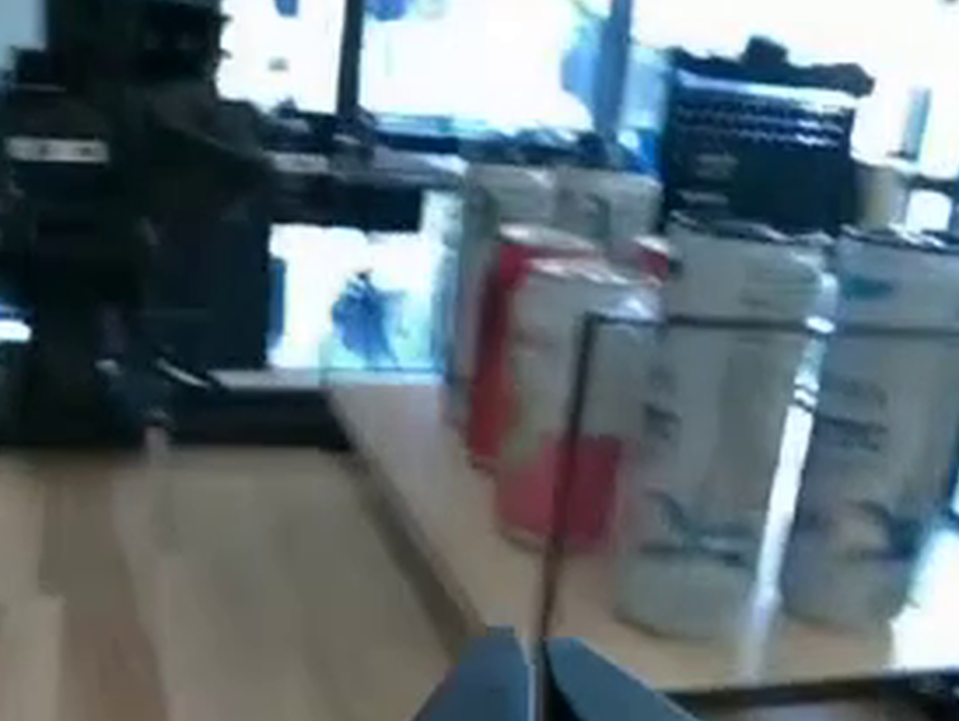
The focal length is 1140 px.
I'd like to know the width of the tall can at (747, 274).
approximately 5.2cm

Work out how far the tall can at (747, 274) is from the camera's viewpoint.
approximately 39.4cm

